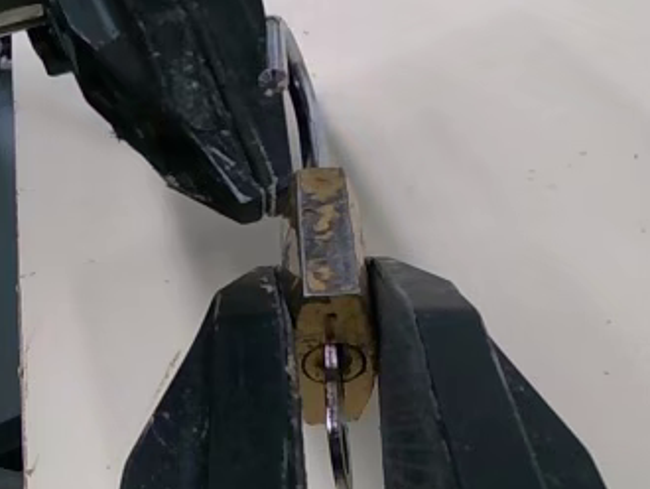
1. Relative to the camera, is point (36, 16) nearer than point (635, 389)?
yes
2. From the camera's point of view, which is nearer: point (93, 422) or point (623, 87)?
point (93, 422)
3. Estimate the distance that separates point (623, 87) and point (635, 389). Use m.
approx. 0.110 meters
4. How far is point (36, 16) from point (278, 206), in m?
approx. 0.072 meters
